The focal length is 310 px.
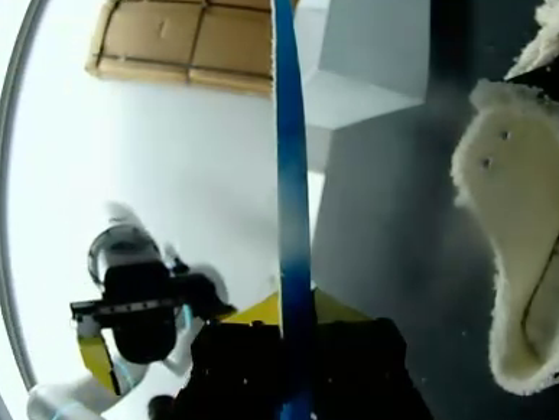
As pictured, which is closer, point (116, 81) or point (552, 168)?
point (552, 168)

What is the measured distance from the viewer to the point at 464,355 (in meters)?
0.209

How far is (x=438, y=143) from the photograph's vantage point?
295mm

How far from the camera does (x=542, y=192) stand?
0.120 meters

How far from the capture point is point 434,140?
0.303 m

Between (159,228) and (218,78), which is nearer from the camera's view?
(218,78)

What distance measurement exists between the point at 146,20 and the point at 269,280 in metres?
1.544

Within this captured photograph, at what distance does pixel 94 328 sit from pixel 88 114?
1614mm

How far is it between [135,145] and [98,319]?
56.26 inches

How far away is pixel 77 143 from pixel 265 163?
3.491ft

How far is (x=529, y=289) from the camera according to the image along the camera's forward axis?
134 millimetres

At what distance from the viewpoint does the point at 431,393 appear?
23.6 cm

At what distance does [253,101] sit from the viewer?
1.459 meters

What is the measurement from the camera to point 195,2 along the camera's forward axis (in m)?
1.233

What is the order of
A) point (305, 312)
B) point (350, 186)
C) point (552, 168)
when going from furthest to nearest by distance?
point (350, 186)
point (552, 168)
point (305, 312)

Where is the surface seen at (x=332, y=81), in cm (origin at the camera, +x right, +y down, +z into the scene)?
(6.2, -15.0, 33.2)

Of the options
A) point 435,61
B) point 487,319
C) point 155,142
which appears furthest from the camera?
point 155,142

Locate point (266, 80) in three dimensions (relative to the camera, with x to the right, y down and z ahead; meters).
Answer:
(-0.066, -0.598, 1.322)

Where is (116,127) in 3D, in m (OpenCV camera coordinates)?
(-0.870, -0.413, 1.408)

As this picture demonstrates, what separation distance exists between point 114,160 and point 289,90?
161.4 centimetres

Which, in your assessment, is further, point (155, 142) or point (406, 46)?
point (155, 142)

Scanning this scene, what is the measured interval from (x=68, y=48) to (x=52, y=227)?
1.047 m

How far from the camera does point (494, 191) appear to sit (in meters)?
0.126
